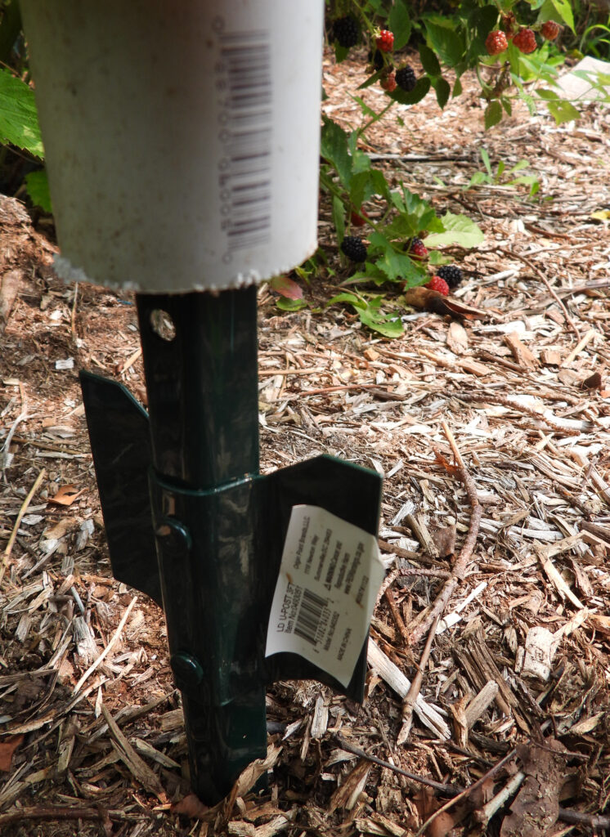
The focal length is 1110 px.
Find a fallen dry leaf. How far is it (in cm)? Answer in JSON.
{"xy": [441, 304], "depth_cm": 65.9}
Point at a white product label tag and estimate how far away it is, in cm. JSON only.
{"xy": [324, 591], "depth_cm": 34.4}
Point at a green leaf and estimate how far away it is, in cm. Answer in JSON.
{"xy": [336, 149], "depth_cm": 68.8}
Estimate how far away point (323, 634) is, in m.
0.349
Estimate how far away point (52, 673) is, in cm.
42.5
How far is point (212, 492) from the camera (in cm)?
33.3
